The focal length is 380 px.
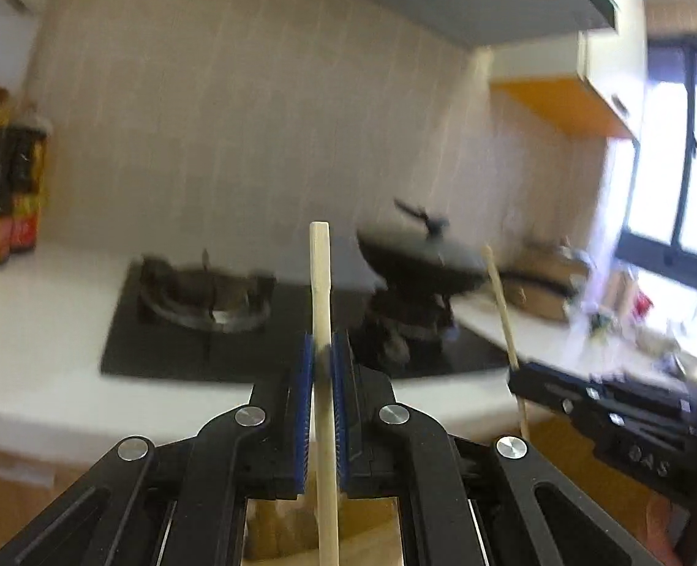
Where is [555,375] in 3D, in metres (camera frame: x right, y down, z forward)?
(0.107, 0.050, 0.171)

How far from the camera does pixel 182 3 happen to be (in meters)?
0.600

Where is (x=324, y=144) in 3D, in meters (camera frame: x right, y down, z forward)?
(-0.056, -0.334, 0.868)

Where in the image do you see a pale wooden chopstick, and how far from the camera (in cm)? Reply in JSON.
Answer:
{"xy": [323, 273], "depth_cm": 15.3}

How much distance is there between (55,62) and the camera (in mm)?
519

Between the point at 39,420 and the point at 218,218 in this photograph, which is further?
the point at 218,218

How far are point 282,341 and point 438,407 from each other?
9.57 inches

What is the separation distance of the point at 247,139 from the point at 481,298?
858 millimetres

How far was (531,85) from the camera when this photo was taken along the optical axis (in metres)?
0.917

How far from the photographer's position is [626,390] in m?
0.170

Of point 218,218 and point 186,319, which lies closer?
point 186,319

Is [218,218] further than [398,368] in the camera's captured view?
Yes

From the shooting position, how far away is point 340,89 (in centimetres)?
83.7

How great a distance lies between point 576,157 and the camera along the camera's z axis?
125.6 cm

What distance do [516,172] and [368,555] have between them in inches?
49.44

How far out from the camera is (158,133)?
0.691 meters

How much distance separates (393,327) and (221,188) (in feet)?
1.584

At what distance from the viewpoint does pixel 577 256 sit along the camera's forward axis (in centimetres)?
103.1
